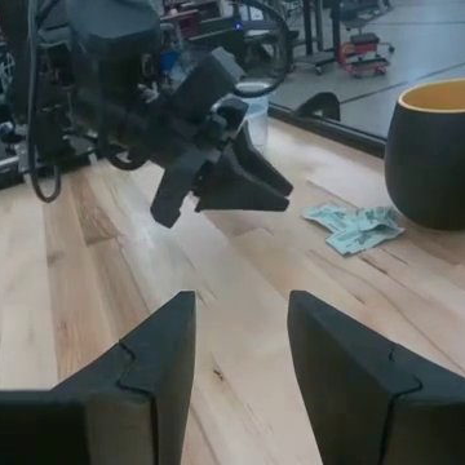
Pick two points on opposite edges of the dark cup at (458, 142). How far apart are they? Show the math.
Physical size ≈ 12.7 cm
Endpoints: (458, 79), (458, 227)
Size in pixels = 227 - 79 = 148 px
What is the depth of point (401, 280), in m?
0.315
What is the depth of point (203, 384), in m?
0.269
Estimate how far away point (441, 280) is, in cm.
30.6
